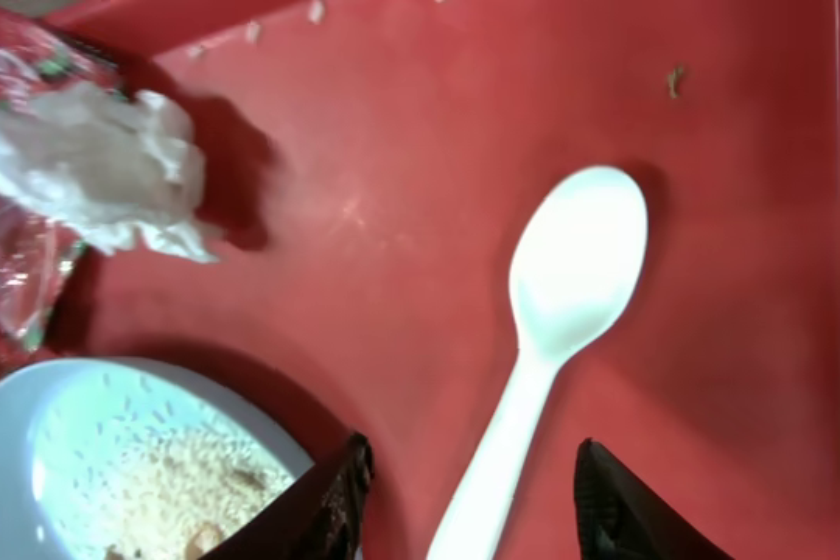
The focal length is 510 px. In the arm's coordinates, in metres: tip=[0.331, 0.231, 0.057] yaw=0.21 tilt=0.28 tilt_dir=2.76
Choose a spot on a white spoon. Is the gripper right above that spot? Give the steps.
White spoon: at (576, 265)
Spot straight below the gripper: (515, 348)
Error right in the image ≈ 0.016 m
Error up in the image ≈ 0.025 m
Image right, in the arm's axes = (cos(yaw), sin(yaw)) = (cos(0.21), sin(0.21)) = (0.978, 0.208)
Image up, in the arm's axes = (-sin(yaw), cos(yaw)) = (-0.208, 0.978)
Move = error right × image right + error up × image up = 0.016 × (0.978, 0.208) + 0.025 × (-0.208, 0.978) = (0.010, 0.028) m
New position = tip + move = (0.331, 0.231) + (0.010, 0.028) = (0.341, 0.259) m
Length of the move = √(0.010² + 0.028²) = 0.030 m
Lined up (within 0.02 m)? 0.030 ≥ 0.02, so no
